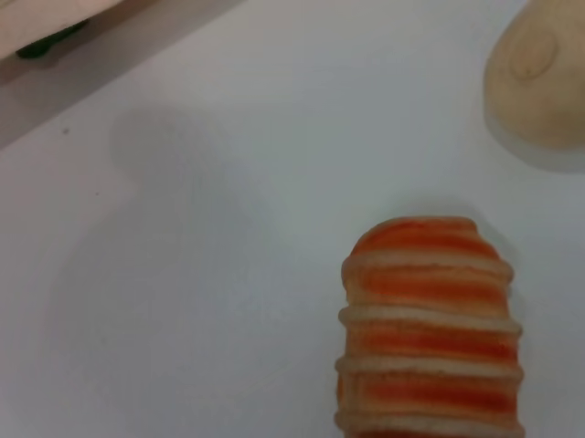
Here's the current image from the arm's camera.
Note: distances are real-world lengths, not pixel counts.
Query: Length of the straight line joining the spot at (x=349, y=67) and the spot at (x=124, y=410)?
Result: 17.7 centimetres
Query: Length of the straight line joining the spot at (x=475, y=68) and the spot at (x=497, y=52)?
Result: 2.8 centimetres
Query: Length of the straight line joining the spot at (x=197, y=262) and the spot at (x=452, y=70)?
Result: 14.2 centimetres
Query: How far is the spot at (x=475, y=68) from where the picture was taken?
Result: 25.1 centimetres
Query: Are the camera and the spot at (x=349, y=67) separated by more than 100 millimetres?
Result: yep
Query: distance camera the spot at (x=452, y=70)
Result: 25.2 centimetres
